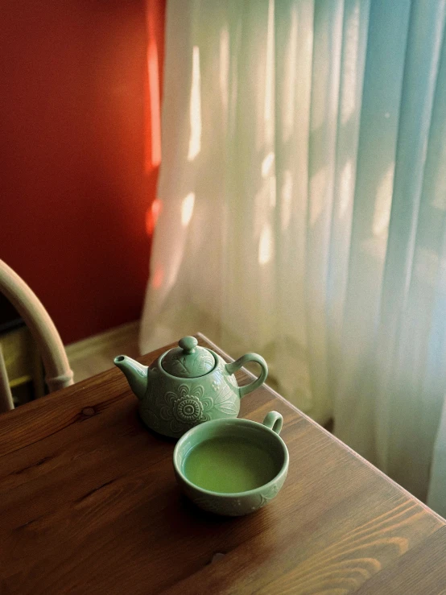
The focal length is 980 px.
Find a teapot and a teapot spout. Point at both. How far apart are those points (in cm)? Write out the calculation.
Teapot: at (187, 386), depth ≈ 114.3 cm
Teapot spout: at (134, 374), depth ≈ 117.7 cm
Gap across the image ≈ 6.6 cm
Depth gap = 117.7 − 114.3 = 3.4 cm
Total distance = √(gap across the image² + depth gap²) = √(6.6² + 3.4²) = 7.4 cm
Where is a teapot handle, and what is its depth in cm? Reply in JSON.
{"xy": [242, 363], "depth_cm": 117.9}
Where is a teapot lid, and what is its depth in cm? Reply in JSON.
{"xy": [188, 359], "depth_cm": 116.0}
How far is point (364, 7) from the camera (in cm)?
163.4
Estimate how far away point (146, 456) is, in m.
1.141
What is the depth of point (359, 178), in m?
1.737
